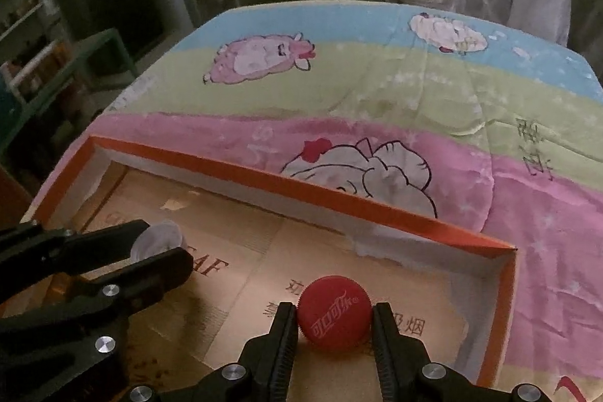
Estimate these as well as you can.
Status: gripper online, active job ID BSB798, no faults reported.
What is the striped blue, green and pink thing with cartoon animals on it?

It is a wrinkled printed cloth.

What's the depth of the round red plastic bottle cap at (x=335, y=313) in this frame?

11.3 cm

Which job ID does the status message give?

BSB798

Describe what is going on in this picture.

Black gripper fingers are on either side of a round red cap, above a shallow cardboard box with an orange-red rim. The box rests on a colorful cloth with cartoon sheep-like drawings. The background at the upper left is dark and cluttered.

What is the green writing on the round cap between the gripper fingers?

The writing is whitish, not green.

Let's figure out how wide the round red plastic bottle cap at (x=335, y=313) is.

2.7 cm

